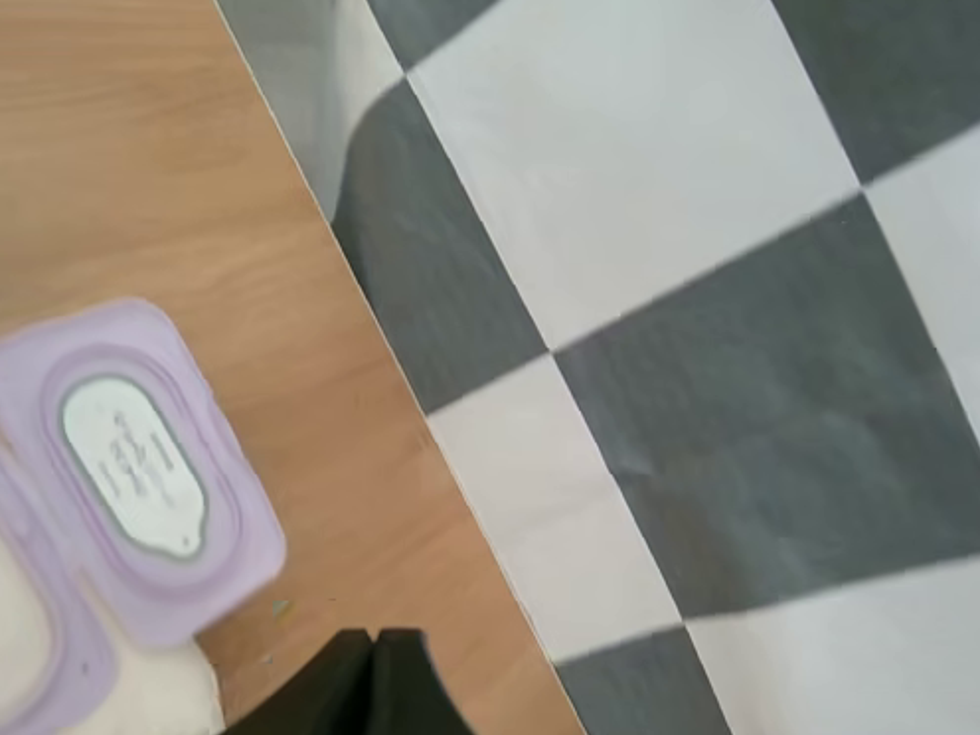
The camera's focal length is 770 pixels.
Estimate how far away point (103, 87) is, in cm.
35.6
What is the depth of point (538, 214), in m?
0.37
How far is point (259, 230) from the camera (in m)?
0.39
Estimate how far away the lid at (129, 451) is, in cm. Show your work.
Physical size ≈ 10.9 cm
Edges: (56, 321), (222, 615)
Size in the image = √((222 − 56)² + (615 − 321)²) = 338 px
Distance from the camera = focal length × physical size ÷ size in the image = 770 × 10.9 ÷ 338 = 24.8 cm
